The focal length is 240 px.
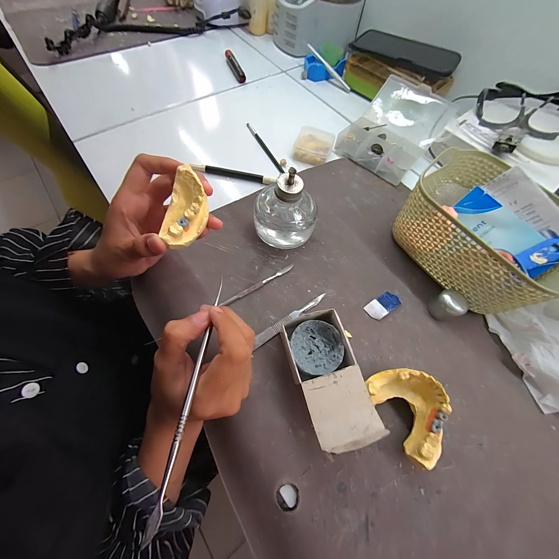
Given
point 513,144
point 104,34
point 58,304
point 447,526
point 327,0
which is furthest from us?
point 104,34

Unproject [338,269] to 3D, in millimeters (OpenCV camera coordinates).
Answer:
(72, -12, 287)

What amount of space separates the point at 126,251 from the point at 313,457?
0.240 m

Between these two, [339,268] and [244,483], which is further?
[339,268]

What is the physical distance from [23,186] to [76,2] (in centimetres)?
130.5

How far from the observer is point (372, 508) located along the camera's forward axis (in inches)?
7.63

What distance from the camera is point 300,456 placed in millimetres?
205

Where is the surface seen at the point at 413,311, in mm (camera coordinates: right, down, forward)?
(153, 36, 270)

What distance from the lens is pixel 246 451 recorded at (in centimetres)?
21.0

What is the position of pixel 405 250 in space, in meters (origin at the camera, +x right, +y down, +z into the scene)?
(0.156, -0.036, 0.292)

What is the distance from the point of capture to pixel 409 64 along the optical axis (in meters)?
0.371

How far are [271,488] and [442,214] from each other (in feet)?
0.947

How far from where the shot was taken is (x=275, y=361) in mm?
239

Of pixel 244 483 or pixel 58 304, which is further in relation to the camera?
pixel 58 304

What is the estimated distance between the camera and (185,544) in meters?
0.240

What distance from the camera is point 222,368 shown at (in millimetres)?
143

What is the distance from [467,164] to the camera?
0.904 feet

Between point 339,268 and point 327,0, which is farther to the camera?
point 327,0

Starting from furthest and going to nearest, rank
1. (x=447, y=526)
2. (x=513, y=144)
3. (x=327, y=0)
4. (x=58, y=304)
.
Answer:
(x=327, y=0)
(x=513, y=144)
(x=58, y=304)
(x=447, y=526)

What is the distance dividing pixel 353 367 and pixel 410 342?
8.9 cm

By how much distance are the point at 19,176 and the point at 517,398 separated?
2.123 metres

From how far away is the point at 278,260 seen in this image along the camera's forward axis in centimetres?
28.6

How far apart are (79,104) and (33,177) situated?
3.991 feet
